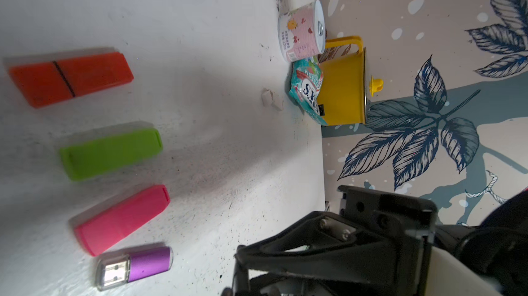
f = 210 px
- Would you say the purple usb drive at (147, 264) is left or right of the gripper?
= left
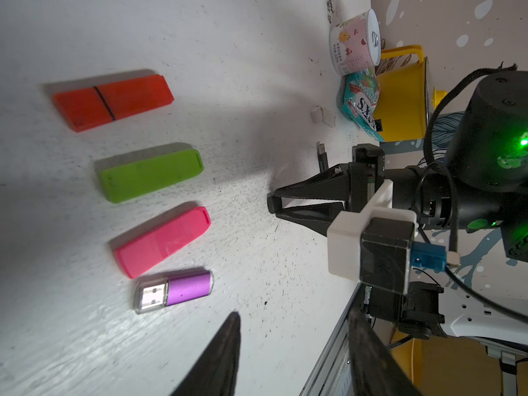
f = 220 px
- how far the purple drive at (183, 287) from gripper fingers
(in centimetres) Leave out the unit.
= 9.0
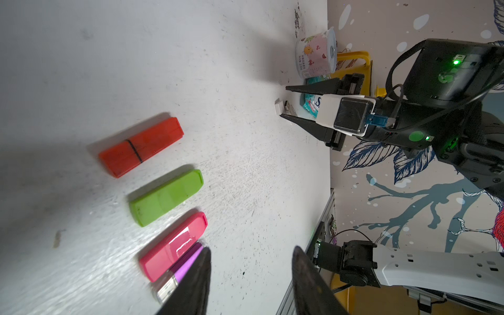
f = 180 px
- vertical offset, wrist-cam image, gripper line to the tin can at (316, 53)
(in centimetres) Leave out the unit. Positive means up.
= +9.6
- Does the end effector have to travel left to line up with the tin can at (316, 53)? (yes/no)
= No.
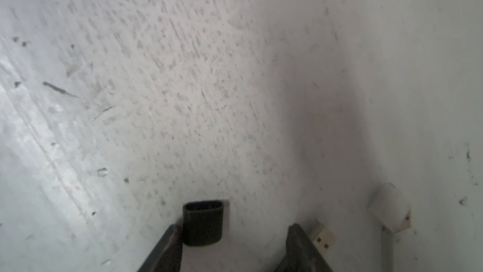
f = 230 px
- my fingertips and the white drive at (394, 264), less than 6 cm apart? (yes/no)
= No.
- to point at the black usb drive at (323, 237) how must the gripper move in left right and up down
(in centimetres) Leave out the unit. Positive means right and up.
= (+4.4, -1.8)
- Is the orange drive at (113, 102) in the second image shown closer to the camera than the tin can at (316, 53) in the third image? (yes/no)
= Yes.
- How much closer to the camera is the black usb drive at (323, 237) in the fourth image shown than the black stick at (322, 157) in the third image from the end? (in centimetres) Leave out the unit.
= 21.0
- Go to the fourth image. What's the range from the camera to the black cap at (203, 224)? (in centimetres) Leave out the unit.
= 9.4
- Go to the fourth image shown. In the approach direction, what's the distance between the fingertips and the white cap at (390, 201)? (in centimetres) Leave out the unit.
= 2.8
